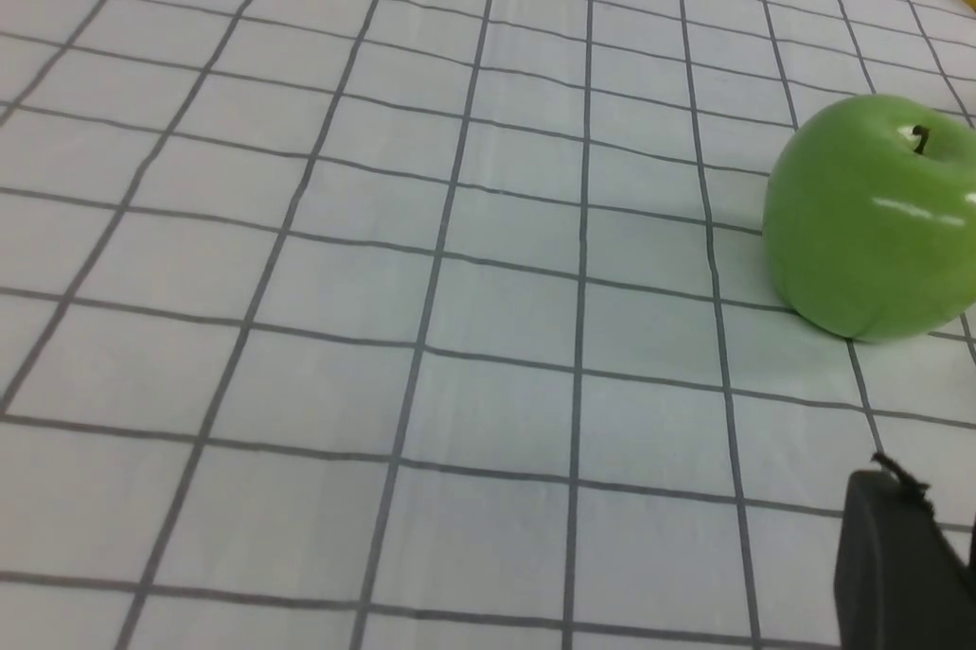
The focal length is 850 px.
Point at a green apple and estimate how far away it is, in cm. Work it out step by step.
Position in the image: (890, 189)
Edge pixels: (838, 334), (932, 110)
Apparent size = √((932 - 838)² + (334 - 110)²) = 243 px
Real size ≈ 7.9 cm
Distance from the camera = focal length × real size / apparent size = 850 × 7.9 / 243 = 27.6 cm
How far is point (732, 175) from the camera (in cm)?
35.0
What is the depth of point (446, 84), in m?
0.35
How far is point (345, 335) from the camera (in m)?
0.25
